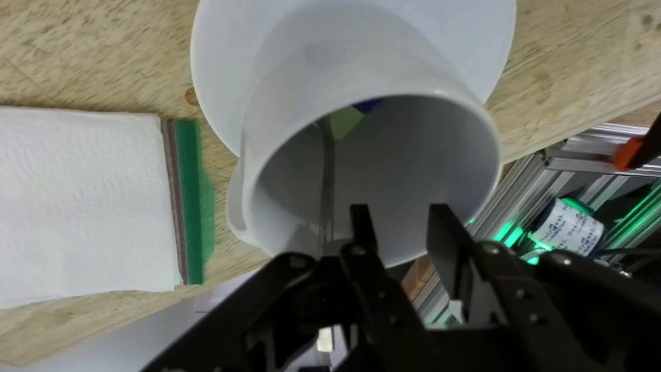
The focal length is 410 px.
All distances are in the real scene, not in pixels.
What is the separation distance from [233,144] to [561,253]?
0.577 feet

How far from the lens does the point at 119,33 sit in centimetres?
19.8

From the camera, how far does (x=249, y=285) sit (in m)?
0.11

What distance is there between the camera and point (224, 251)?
338mm

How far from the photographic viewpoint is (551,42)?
251 millimetres

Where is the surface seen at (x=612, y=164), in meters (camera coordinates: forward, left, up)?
(0.405, -0.273, 0.021)

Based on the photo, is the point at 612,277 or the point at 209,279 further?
the point at 209,279

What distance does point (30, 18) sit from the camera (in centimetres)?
18.5

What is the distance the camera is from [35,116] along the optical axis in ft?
0.70

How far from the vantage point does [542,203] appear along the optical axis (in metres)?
0.43

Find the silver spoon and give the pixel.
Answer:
(328,186)

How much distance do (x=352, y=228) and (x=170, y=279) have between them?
231 mm

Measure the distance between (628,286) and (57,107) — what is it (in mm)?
256

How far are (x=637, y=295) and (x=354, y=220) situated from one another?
0.08 m

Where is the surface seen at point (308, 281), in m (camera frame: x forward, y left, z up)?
(0.115, 0.006, -0.027)

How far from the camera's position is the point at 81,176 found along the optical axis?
0.797ft

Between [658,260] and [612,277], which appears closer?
[612,277]

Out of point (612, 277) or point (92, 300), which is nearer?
point (612, 277)
